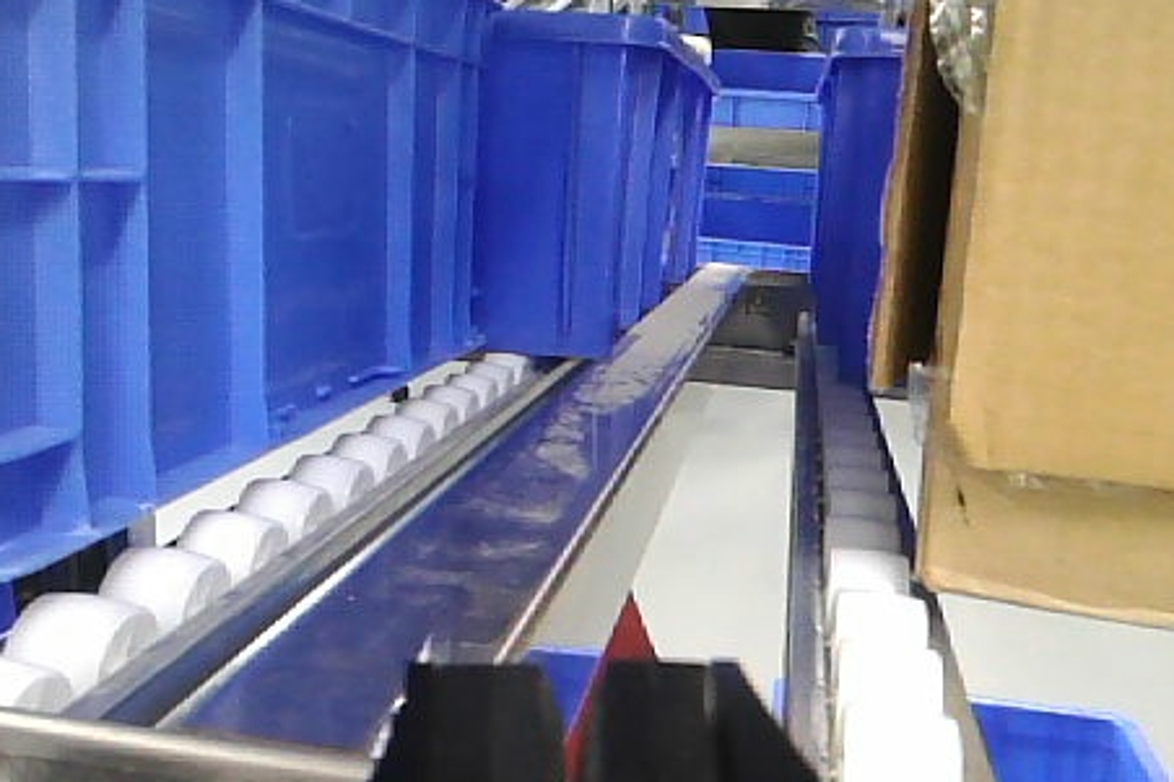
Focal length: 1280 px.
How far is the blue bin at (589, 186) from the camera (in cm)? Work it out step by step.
Actual size: about 16.2 cm
Endpoints: (577, 354), (603, 17)
Size in pixels = sqrt((603 - 577)^2 + (354 - 17)^2) = 338 px
Distance = focal length * actual size / size in pixels = 1280 * 16.2 / 338 = 61.3 cm
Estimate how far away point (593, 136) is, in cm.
63.6
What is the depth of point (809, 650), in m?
0.321
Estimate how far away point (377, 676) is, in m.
0.257
